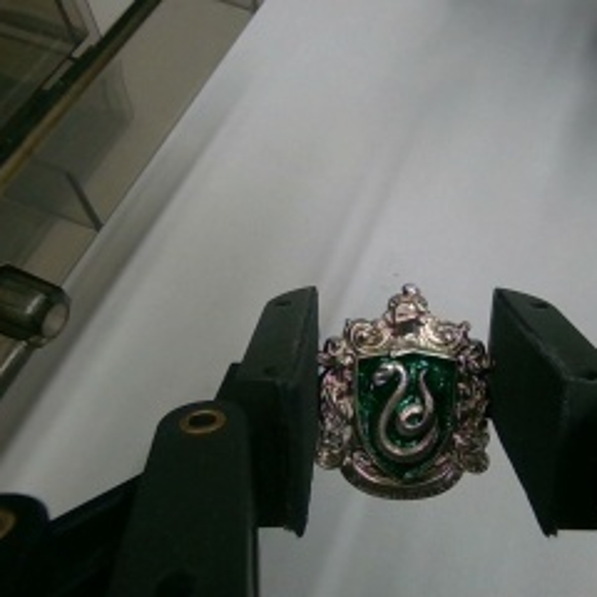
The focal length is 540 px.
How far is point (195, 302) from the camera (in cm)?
18.1
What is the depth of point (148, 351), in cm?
17.2
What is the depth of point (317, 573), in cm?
14.9
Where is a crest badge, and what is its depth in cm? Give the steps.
Position in the image: (404, 439)
Opposite edges: (400, 498), (406, 287)
Apparent size = √((406 - 400)² + (498 - 287)²) = 211 px
Real size ≈ 3.4 cm
Depth = focal length × real size / apparent size = 540 × 3.4 / 211 = 8.7 cm
